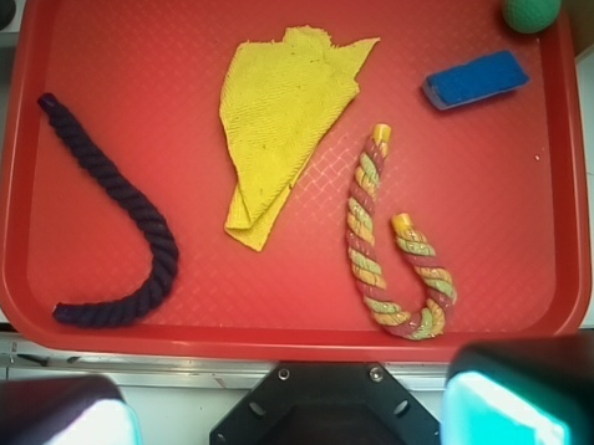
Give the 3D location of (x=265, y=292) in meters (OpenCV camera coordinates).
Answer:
(-0.021, 0.047, 0.275)

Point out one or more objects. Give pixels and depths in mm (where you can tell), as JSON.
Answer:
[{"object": "ball", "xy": [533, 3]}, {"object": "sponge", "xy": [476, 81], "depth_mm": 290}]

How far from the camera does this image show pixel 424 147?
0.962 feet

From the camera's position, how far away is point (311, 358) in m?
0.255

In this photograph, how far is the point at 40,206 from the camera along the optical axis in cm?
27.7

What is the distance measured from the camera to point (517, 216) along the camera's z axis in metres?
0.291

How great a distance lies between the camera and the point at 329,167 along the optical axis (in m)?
0.287

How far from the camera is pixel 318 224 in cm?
28.1

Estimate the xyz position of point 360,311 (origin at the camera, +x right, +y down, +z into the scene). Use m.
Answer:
(0.043, 0.060, 0.275)

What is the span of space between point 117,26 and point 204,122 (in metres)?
0.100

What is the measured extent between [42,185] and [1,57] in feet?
0.365

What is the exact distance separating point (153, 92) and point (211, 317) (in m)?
0.164

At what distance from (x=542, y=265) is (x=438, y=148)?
0.367 ft

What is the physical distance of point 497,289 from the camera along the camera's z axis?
28.3cm

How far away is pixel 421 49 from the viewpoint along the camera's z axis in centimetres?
30.4
